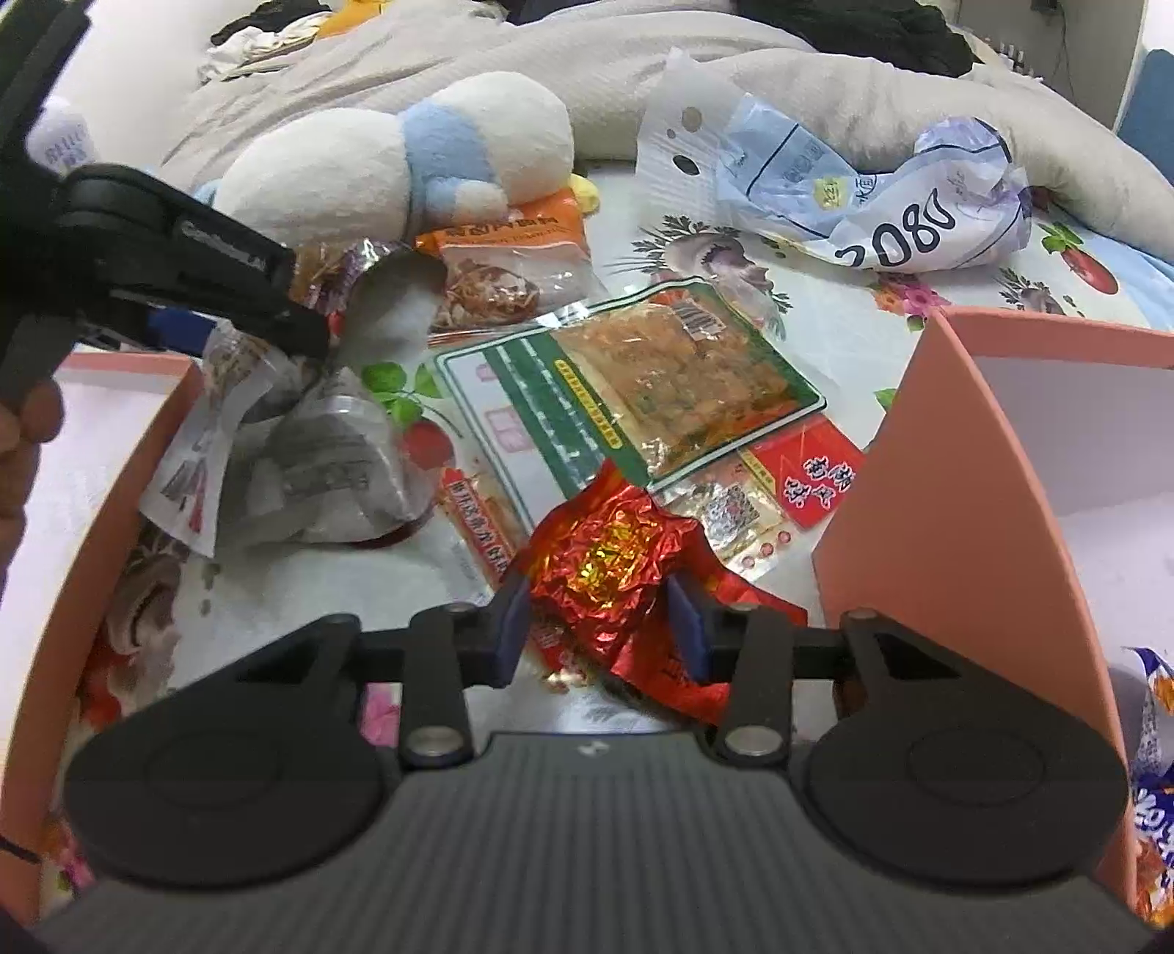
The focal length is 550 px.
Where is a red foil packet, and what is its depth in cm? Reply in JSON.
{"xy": [596, 561], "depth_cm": 17.2}
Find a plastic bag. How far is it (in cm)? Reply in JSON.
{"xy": [328, 475], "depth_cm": 19.8}
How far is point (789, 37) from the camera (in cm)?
42.6
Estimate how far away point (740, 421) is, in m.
0.223
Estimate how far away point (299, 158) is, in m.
0.225
